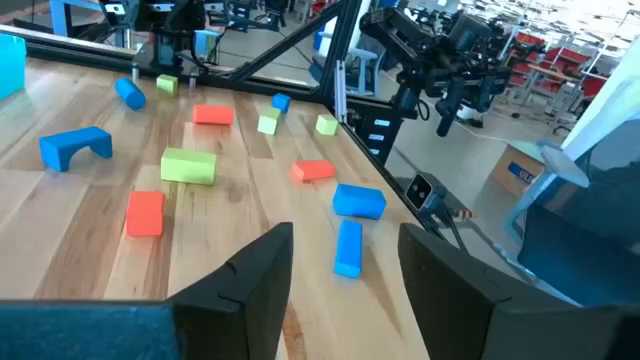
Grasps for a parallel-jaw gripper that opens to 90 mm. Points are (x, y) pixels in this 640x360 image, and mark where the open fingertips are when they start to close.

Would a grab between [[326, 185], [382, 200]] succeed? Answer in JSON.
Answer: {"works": false, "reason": "misses"}

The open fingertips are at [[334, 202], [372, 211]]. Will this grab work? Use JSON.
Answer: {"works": false, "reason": "too_narrow"}

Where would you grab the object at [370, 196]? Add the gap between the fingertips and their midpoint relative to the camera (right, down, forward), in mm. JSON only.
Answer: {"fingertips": [[326, 201], [386, 215]], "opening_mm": 84, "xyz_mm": [46, 34, 433]}

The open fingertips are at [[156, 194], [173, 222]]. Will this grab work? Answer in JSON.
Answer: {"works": false, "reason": "slips"}

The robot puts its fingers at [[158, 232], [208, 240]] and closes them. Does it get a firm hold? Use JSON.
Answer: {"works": false, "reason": "finger_hits_object"}

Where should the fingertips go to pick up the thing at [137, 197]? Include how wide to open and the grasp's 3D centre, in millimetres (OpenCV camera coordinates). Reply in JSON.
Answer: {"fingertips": [[116, 218], [175, 219]], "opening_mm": 52, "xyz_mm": [-172, 35, 315]}

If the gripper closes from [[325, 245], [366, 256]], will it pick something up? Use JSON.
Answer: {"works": true}

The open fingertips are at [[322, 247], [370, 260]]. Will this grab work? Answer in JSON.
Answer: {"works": true}

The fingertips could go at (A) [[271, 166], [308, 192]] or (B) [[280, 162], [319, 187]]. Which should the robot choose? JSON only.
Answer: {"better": "B", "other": "misses"}

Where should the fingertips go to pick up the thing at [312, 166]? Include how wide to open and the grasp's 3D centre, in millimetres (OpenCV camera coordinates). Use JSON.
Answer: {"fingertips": [[290, 176], [338, 172]], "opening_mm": 86, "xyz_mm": [-10, -14, 491]}

